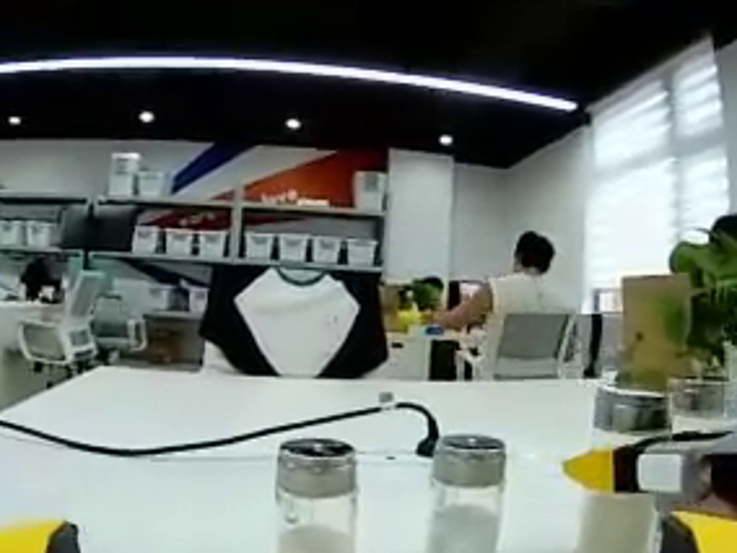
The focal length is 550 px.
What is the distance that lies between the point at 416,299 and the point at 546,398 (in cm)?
230.7

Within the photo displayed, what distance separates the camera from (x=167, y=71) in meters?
4.24

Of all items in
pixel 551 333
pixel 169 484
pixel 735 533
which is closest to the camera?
pixel 735 533

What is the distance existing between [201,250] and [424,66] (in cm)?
259.0

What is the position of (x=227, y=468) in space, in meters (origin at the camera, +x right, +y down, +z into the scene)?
(-0.141, 0.190, 0.506)

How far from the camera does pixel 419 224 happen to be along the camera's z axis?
528.6 cm

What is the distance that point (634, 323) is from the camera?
994 mm

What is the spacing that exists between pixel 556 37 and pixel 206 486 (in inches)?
150.52

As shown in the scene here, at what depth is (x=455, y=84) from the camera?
3734 mm

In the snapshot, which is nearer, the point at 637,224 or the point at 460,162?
the point at 637,224

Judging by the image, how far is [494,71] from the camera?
4051 millimetres

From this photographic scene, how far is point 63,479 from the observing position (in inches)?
16.11

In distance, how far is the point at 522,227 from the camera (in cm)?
530.4

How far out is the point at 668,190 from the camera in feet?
10.34

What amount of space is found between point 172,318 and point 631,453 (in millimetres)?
4604

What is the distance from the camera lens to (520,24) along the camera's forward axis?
3.36 meters

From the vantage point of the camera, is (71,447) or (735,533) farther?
(71,447)

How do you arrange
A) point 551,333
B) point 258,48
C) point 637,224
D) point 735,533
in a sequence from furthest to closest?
point 258,48, point 637,224, point 551,333, point 735,533

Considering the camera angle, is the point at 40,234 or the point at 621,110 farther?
the point at 40,234

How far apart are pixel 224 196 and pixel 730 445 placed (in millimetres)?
5333

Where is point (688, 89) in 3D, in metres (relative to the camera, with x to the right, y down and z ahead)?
(2.032, -1.202, 2.902)

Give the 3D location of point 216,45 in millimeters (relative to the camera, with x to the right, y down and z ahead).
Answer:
(-1170, -1779, 3831)

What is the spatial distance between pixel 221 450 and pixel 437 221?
192.26 inches
